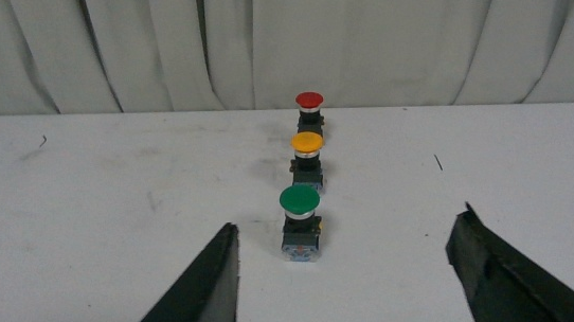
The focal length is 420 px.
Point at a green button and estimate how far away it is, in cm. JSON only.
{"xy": [299, 200], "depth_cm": 39.5}
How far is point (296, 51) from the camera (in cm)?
63.1
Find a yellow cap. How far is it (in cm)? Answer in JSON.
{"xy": [306, 142], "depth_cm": 48.1}
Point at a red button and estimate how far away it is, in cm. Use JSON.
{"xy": [308, 100], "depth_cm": 57.8}
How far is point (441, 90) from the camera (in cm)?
68.2
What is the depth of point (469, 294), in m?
0.091
